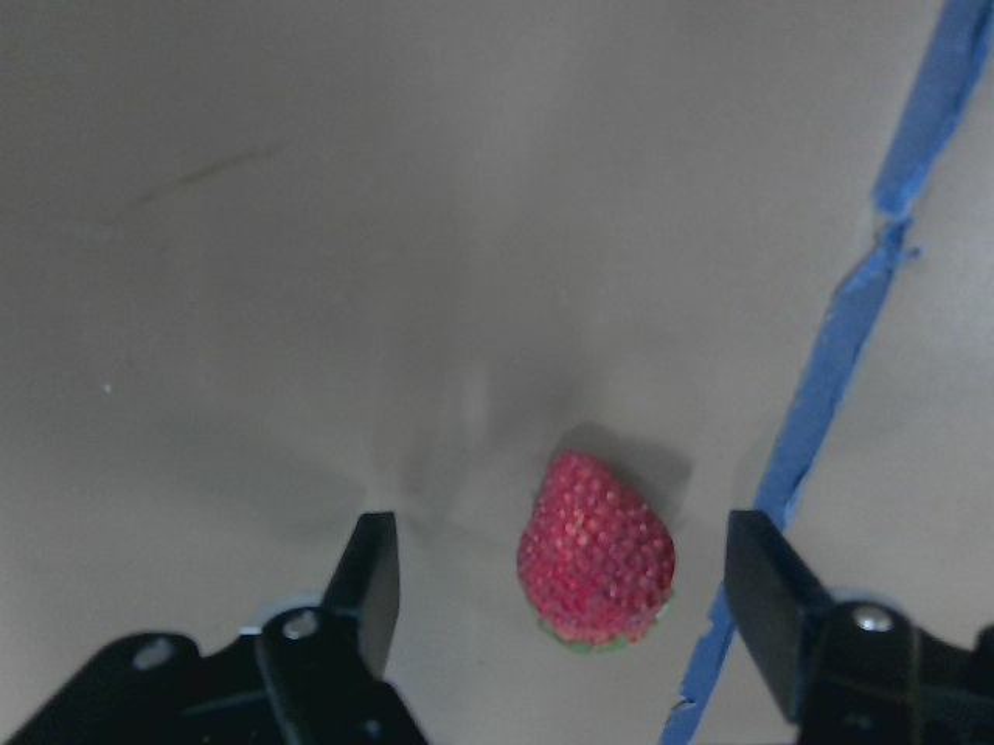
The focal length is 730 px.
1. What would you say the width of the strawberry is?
0.030 metres
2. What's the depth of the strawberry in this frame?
0.133 metres
